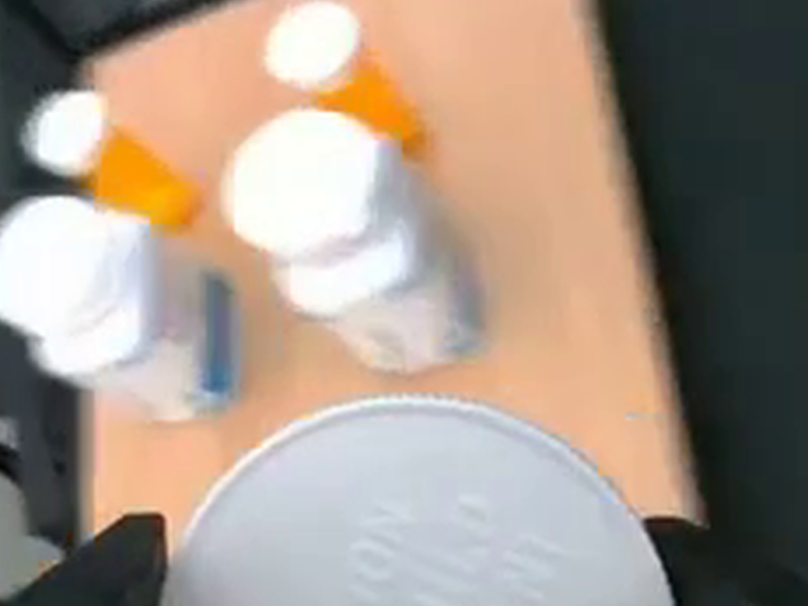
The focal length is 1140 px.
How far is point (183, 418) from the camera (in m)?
0.38
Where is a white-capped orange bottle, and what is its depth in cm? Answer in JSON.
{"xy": [327, 64], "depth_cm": 32.4}
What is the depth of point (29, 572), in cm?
149.4
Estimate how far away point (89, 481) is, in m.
0.39
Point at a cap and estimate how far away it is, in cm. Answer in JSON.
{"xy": [68, 127], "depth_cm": 36.2}
